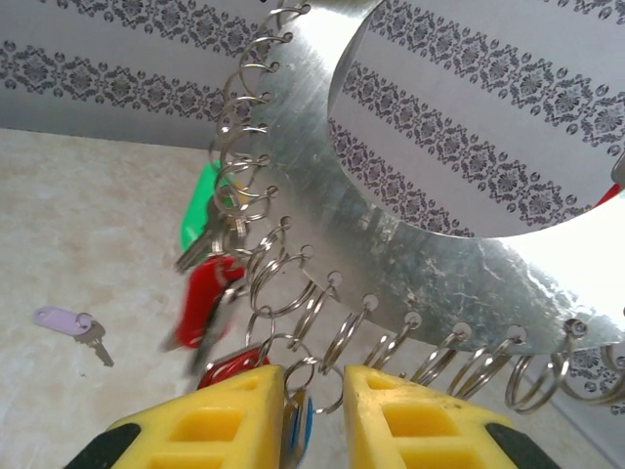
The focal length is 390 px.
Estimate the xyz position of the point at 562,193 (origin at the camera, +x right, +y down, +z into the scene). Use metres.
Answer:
(0.359, -0.064, 0.548)

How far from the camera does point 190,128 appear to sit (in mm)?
765

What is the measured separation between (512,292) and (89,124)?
0.748 metres

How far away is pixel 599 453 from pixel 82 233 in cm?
69.8

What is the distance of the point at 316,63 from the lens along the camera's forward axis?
0.120 m

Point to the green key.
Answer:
(202,210)

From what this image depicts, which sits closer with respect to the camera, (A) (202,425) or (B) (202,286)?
(A) (202,425)

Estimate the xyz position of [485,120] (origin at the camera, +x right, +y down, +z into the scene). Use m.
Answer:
(0.284, -0.194, 0.627)

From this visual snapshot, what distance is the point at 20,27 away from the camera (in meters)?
0.538

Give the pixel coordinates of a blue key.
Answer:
[303,422]

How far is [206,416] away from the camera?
71 mm

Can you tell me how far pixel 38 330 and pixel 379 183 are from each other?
629mm

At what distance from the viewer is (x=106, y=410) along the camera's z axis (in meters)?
0.302

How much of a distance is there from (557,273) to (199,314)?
0.108 metres

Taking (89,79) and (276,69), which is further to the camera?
(89,79)

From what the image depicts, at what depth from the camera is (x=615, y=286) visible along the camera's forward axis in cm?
8.0

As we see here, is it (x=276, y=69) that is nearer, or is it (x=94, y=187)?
(x=276, y=69)

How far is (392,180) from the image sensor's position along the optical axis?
0.771 metres

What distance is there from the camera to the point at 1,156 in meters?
0.496
